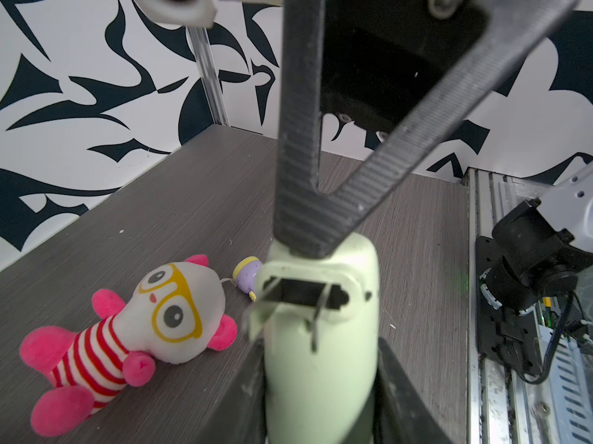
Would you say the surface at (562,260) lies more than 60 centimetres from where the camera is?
Nope.

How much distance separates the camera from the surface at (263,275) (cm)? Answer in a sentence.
The surface at (263,275) sits 6.4 centimetres from the camera.

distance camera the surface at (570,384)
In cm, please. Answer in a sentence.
The distance from the camera to the surface at (570,384) is 28.3 centimetres.

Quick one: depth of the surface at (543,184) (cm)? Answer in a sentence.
The surface at (543,184) has a depth from the camera of 51.5 centimetres.

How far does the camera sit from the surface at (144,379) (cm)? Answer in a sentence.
The surface at (144,379) has a depth from the camera of 28.3 centimetres.

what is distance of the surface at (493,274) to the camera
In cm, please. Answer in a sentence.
Judging by eye, the surface at (493,274) is 33.7 centimetres from the camera.

